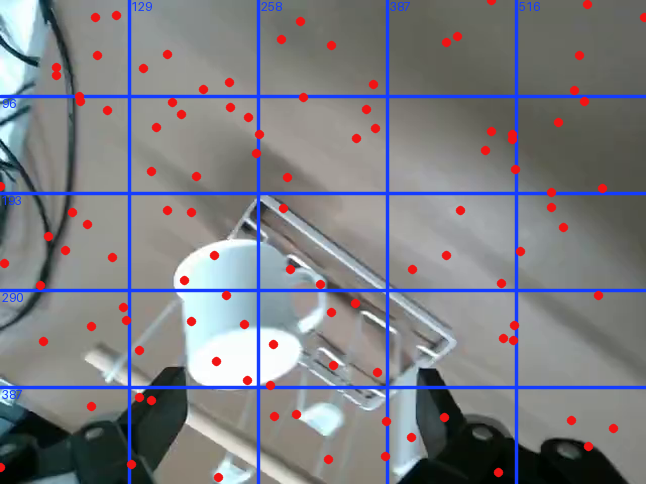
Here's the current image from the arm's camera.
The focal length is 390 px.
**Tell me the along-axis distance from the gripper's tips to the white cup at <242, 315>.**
5.8 centimetres

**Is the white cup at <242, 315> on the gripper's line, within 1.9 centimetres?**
no

